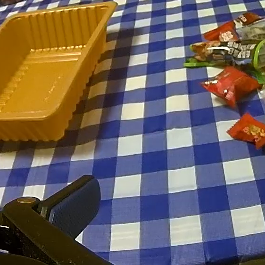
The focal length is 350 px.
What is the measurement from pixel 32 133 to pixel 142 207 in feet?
0.548

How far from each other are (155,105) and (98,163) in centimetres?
10.3

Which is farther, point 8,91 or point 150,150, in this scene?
point 8,91

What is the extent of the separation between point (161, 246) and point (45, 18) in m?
0.443

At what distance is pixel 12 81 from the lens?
56.3 cm

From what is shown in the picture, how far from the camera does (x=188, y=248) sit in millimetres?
288

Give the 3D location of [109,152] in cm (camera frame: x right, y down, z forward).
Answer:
(-2.6, 2.3, 39.2)

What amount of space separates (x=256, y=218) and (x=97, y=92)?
0.277 m

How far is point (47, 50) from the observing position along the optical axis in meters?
0.604

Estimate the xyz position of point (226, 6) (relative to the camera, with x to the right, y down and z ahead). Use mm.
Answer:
(156, -217, 564)

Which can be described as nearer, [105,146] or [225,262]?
[225,262]

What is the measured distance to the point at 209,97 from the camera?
1.352ft

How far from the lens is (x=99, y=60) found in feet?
1.751

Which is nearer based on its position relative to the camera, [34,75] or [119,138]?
[119,138]

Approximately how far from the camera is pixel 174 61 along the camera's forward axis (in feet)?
1.583

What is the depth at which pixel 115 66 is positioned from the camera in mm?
512

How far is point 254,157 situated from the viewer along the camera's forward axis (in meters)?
0.333
